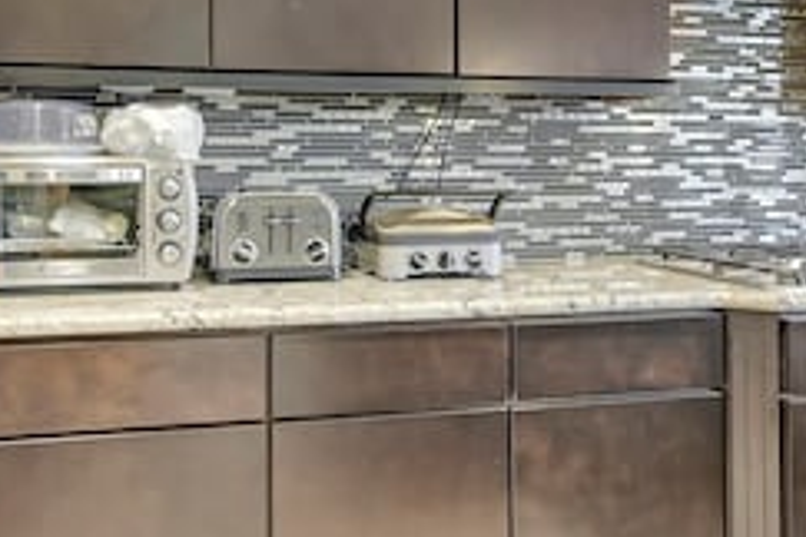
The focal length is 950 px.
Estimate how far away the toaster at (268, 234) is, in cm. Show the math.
Opposite edges: (209, 234), (343, 234)
Actual span ≈ 27.9 cm
Span in the image = 343 - 209 = 134 px
Distance = focal length · actual span / span in the image = 950 · 27.9 / 134 = 197.8 cm
